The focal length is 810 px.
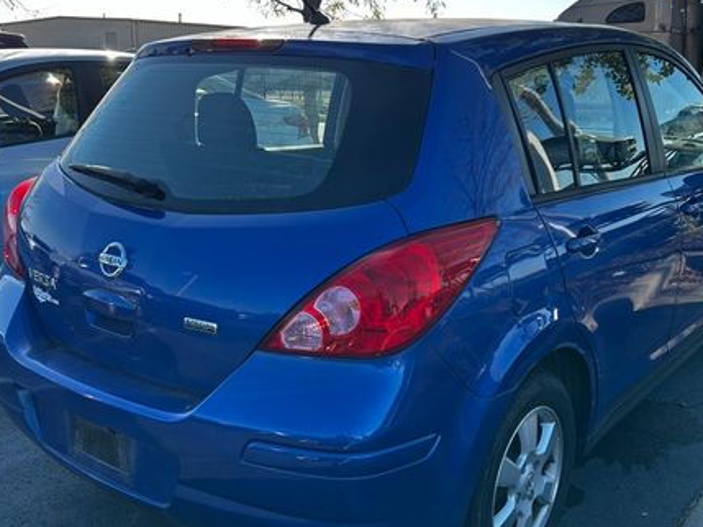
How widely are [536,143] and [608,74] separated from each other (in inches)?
31.3

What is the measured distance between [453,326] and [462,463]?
1.25 feet

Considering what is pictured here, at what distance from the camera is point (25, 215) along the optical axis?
284cm

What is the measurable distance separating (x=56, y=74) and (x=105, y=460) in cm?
370

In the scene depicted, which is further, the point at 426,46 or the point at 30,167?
the point at 30,167

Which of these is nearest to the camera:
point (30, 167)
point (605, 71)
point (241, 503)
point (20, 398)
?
point (241, 503)

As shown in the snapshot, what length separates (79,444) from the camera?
2.44m

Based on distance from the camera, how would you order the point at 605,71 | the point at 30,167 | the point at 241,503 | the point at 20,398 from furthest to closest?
the point at 30,167, the point at 605,71, the point at 20,398, the point at 241,503

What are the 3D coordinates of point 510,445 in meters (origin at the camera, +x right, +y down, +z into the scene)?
(0.48, 0.56, 2.45)

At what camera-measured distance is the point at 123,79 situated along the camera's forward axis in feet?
9.83

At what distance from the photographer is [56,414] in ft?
8.15

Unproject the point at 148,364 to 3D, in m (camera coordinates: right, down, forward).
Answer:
(-0.57, 0.28, 2.29)

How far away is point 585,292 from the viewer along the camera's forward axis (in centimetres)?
263

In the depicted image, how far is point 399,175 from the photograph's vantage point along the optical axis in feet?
7.10

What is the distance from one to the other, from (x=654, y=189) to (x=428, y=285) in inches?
60.6

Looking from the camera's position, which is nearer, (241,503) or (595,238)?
(241,503)

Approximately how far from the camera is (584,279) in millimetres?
2615

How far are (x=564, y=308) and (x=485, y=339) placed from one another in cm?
44

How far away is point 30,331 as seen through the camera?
267 cm

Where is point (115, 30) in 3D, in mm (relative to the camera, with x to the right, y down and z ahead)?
(-9993, -9902, 34798)

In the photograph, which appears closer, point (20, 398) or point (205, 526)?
point (205, 526)

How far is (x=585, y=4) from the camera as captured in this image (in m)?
15.1

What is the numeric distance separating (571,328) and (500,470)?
504 millimetres
